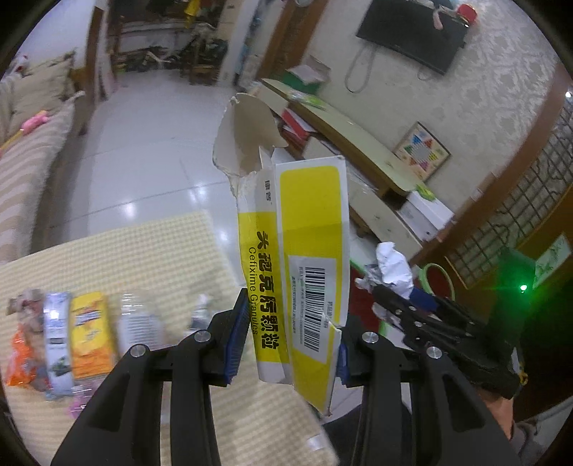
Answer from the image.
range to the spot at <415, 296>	20.8 centimeters
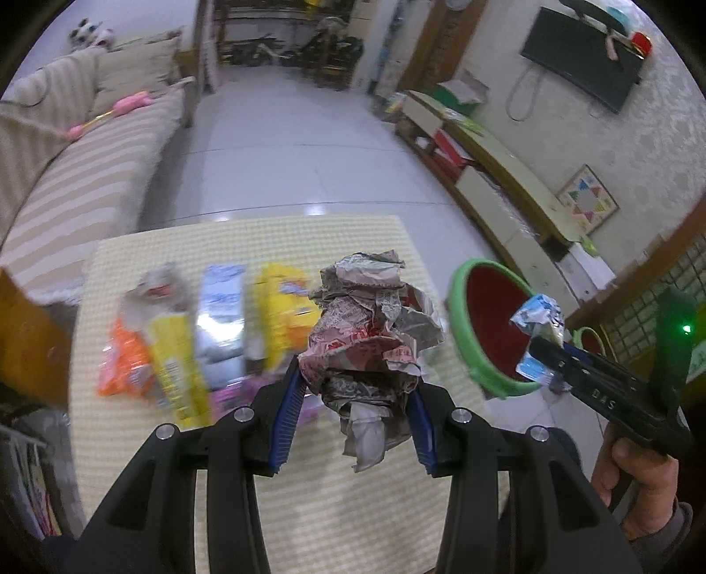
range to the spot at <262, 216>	102.7 centimeters
